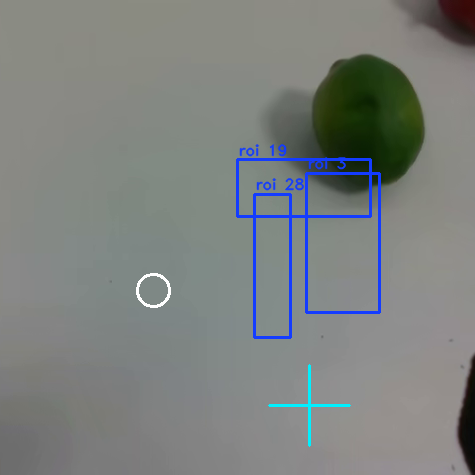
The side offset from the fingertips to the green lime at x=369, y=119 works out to 0.109 meters right.
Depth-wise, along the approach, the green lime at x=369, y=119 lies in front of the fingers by 0.223 meters.
